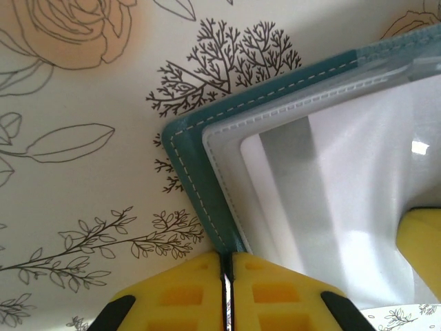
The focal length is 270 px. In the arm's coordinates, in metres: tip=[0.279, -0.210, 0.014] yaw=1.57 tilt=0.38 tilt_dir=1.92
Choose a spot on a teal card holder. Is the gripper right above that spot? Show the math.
Teal card holder: pixel (197, 173)
Spot straight below the gripper: (226, 261)
Gap right in the picture ≈ -0.009 m
Gap up in the picture ≈ 0.036 m
Picture right, in the arm's axes = (cos(yaw), sin(yaw)) = (cos(1.57), sin(1.57)) = (0.001, 1.000)
Picture up, in the arm's axes = (-sin(yaw), cos(yaw)) = (-1.000, 0.001)
Move = gap right × picture right + gap up × picture up = -0.009 × (0.001, 1.000) + 0.036 × (-1.000, 0.001) = (-0.036, -0.009) m
Target = tip + move = (0.279, -0.210) + (-0.036, -0.009) = (0.243, -0.219) m
Distance to move = √((-0.036)² + (-0.009)²) = 0.037 m
Lined up (within 0.02 m)? 0.037 ≥ 0.02, so no
